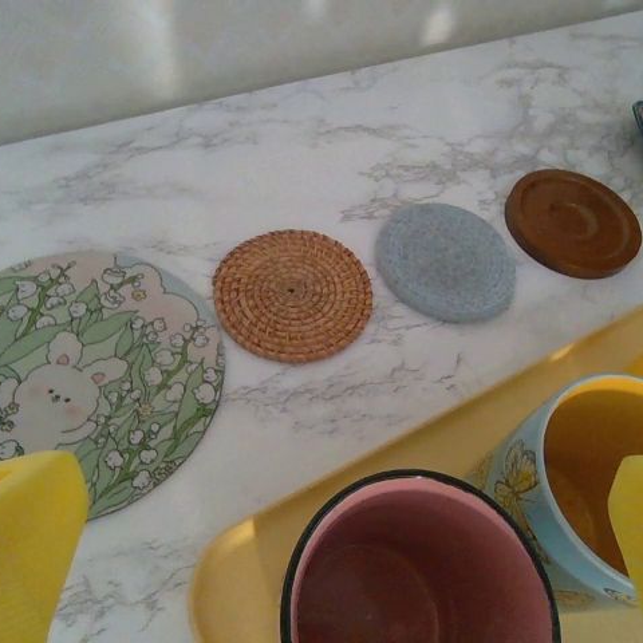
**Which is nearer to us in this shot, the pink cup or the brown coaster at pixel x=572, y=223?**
The pink cup.

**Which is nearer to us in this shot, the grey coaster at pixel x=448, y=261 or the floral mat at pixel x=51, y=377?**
The floral mat.

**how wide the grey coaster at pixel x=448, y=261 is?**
106 millimetres.

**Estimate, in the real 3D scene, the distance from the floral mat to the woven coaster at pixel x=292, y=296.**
154 millimetres.

